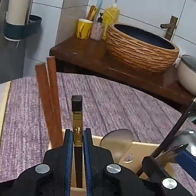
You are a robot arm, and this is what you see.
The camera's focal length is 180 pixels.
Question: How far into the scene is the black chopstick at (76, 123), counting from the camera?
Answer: Approximately 124 millimetres.

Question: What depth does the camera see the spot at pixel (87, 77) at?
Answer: Approximately 616 millimetres.

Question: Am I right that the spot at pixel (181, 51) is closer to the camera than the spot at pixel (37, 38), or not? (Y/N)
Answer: N.

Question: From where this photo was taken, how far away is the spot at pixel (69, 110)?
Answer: Approximately 453 millimetres.

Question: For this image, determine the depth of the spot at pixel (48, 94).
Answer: Approximately 145 millimetres.

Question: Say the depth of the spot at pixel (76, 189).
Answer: Approximately 140 millimetres.

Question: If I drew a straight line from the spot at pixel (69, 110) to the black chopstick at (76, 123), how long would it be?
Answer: Approximately 334 millimetres.

